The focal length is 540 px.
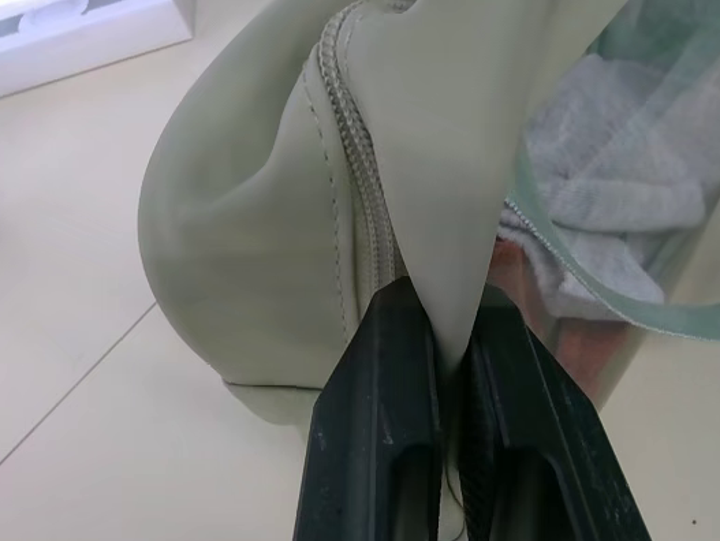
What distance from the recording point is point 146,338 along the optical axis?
26.8 cm

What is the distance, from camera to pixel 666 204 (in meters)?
0.19

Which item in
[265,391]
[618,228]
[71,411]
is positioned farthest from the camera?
[71,411]

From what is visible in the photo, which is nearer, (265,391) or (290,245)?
(290,245)

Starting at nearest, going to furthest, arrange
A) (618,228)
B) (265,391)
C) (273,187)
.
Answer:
(273,187), (265,391), (618,228)

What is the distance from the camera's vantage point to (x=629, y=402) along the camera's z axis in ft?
0.63

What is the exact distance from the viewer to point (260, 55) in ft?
0.34

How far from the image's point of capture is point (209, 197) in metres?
0.10

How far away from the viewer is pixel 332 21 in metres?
0.09

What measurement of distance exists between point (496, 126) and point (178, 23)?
1.288 feet

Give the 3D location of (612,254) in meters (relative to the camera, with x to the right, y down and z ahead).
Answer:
(0.091, -0.006, 0.190)

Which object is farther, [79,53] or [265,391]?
[79,53]

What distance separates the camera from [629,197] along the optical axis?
192 millimetres

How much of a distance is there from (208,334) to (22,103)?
0.39 m

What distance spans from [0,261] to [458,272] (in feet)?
1.12

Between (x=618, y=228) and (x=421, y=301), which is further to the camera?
(x=618, y=228)

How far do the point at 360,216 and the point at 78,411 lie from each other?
0.22 metres

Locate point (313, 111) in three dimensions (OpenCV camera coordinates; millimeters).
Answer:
(-7, -25, 86)

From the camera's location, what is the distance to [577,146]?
0.19m

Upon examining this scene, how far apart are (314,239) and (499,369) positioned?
0.04 m

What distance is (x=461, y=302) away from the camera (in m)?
0.07

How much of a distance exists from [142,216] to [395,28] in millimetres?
64

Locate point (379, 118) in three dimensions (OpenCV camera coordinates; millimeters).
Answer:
(3, -22, 78)
